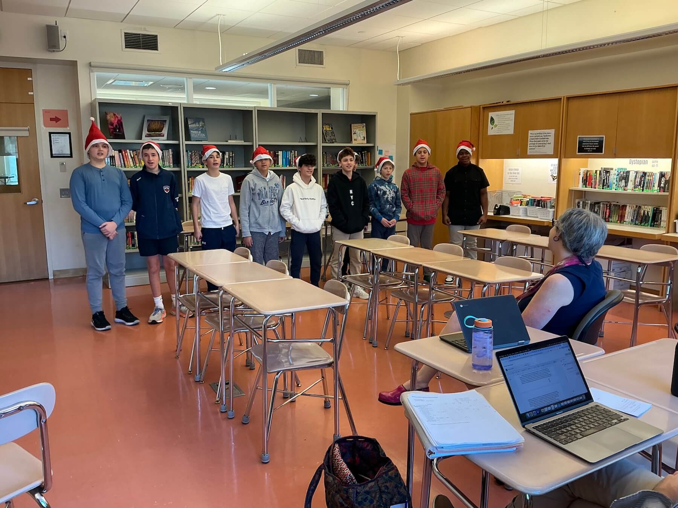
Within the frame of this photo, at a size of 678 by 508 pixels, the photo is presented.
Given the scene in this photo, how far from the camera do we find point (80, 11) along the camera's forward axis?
20.5ft

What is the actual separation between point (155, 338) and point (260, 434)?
2056 mm

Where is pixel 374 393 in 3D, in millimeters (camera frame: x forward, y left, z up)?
(3615, -238, -932)

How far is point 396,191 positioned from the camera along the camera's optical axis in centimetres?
628

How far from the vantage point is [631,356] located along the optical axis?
212 centimetres

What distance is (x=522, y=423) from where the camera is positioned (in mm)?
1521

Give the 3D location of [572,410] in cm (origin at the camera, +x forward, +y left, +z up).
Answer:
(162, -70, -47)

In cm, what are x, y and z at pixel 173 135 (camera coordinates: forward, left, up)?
(708, 217, 155)

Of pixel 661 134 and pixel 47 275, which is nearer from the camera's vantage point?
pixel 661 134

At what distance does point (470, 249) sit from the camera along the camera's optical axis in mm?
6152

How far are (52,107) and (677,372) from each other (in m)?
7.35

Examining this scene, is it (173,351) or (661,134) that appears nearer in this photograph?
(173,351)

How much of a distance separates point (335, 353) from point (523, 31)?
581cm

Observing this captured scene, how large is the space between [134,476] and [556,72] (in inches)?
260

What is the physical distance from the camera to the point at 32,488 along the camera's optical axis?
1745 millimetres

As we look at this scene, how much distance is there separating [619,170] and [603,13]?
5.78 ft

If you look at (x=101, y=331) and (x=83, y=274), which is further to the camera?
(x=83, y=274)

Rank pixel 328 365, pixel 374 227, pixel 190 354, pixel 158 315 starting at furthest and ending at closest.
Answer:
pixel 374 227 → pixel 158 315 → pixel 190 354 → pixel 328 365

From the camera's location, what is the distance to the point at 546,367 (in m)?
1.60

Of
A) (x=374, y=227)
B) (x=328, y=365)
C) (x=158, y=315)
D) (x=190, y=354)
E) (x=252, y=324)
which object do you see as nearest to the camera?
(x=328, y=365)

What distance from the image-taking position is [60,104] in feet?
22.7

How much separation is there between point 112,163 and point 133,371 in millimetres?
3545

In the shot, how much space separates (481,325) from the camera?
2008 mm
